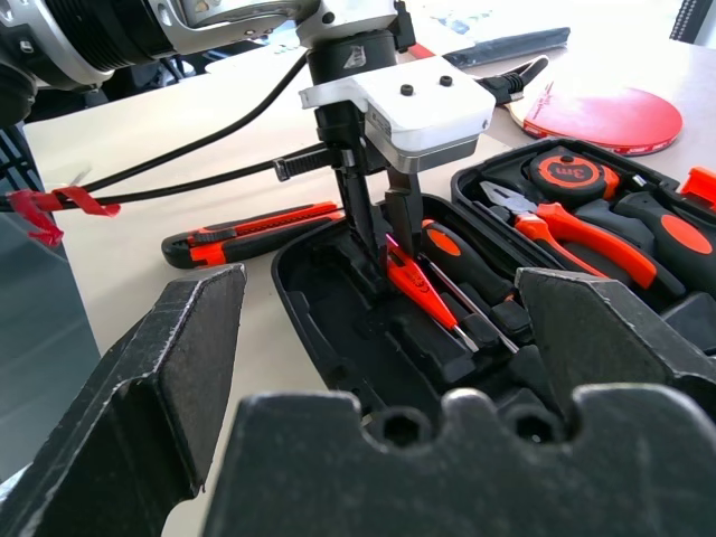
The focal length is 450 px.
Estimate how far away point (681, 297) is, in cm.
24.0
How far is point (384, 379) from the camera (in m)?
0.229
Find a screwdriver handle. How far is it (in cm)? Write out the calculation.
Position in the image: (445, 248)
Edge pixels: (449, 277), (474, 250)
Apparent span = sqrt((474 - 449)**2 + (277 - 250)**2) = 37 px
Physical span ~ 2.3 cm
Distance from the camera = focal length * physical span / apparent span = 450 * 2.3 / 37 = 28.0 cm
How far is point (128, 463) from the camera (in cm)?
5.7
